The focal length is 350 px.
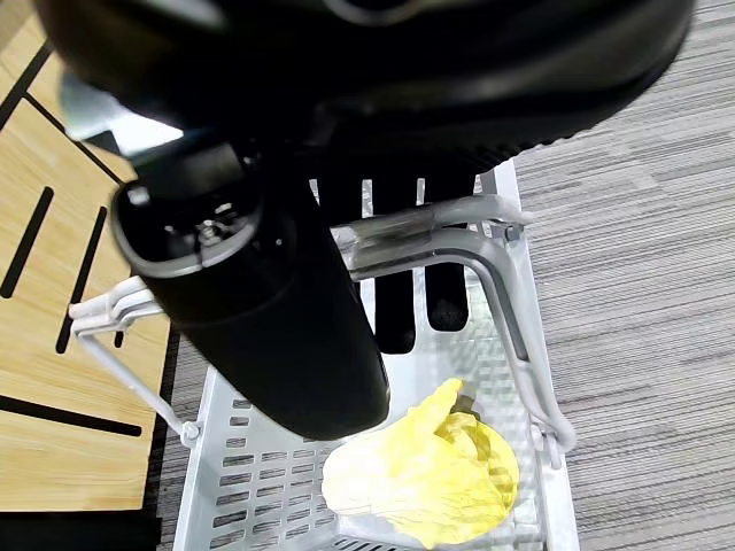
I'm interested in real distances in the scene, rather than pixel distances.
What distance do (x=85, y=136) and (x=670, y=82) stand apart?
130.0 centimetres

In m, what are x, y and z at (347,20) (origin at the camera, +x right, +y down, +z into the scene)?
(-0.002, -0.032, 0.041)

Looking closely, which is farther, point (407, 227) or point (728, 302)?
point (728, 302)

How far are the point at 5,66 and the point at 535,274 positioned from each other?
3.202ft

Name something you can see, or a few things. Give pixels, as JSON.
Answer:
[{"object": "yellow leafy vegetable", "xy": [419, 471]}]

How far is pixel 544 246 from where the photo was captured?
28.39 inches

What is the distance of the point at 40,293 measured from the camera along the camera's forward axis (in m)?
0.496

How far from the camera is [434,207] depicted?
0.091 m

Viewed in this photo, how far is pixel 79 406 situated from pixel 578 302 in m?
0.839

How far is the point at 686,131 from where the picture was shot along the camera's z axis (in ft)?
2.621

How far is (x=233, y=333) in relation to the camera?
0.209 feet

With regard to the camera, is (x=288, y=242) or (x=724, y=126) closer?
(x=288, y=242)

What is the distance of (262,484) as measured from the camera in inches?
11.73

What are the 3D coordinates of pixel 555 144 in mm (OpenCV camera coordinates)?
(474, -357, 863)

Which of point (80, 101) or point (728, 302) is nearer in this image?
point (80, 101)

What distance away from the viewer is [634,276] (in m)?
0.649

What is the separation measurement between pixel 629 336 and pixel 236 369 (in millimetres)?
715

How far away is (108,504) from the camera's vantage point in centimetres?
50.5
